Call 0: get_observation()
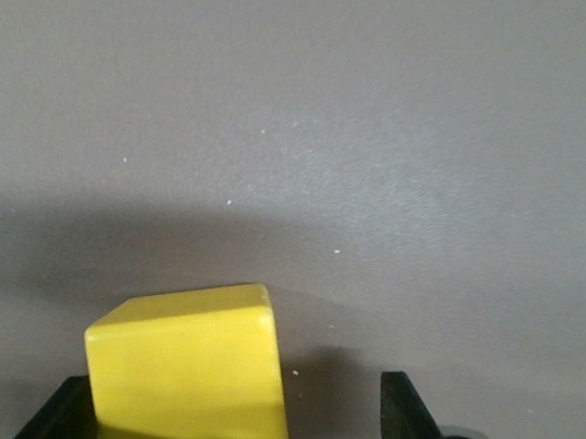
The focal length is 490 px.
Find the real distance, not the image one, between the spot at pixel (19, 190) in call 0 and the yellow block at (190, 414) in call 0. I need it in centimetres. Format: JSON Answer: {"answer_cm": 10.2}
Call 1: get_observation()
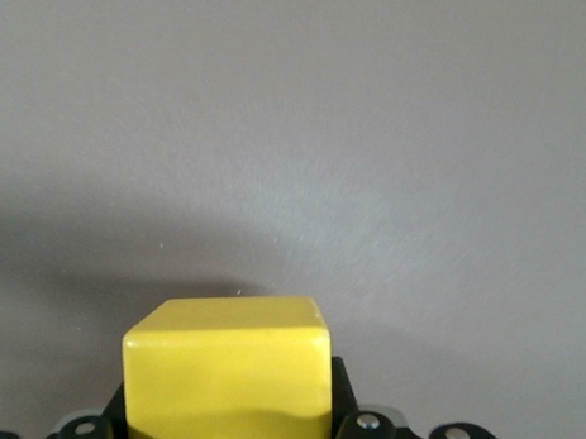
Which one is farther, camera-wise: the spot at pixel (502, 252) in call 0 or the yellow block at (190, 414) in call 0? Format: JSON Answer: {"answer": "spot at pixel (502, 252) in call 0"}
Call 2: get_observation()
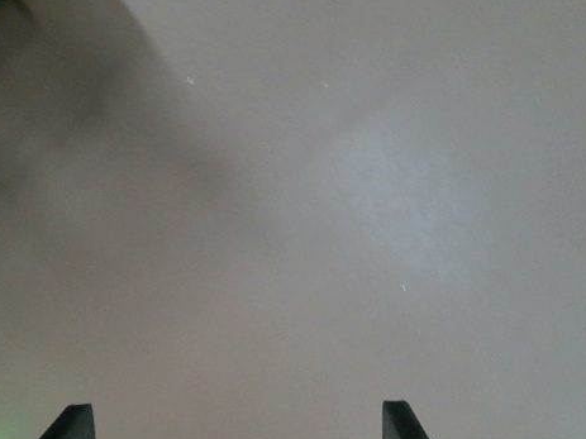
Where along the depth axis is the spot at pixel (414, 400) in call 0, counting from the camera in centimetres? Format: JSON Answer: {"answer_cm": 13.6}
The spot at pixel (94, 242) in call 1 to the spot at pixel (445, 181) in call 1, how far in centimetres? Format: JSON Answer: {"answer_cm": 15.7}
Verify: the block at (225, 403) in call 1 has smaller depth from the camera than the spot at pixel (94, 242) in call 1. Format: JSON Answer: {"answer": true}
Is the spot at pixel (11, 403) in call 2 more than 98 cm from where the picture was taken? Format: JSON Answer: {"answer": false}
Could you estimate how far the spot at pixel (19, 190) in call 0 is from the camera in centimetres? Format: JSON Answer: {"answer_cm": 16.9}
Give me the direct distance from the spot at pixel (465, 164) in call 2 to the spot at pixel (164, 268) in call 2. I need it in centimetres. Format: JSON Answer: {"answer_cm": 37.0}
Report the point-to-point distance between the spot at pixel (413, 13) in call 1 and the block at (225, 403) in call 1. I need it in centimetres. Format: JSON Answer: {"answer_cm": 19.5}
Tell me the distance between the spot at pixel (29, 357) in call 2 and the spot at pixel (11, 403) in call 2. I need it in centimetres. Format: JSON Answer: {"answer_cm": 7.0}
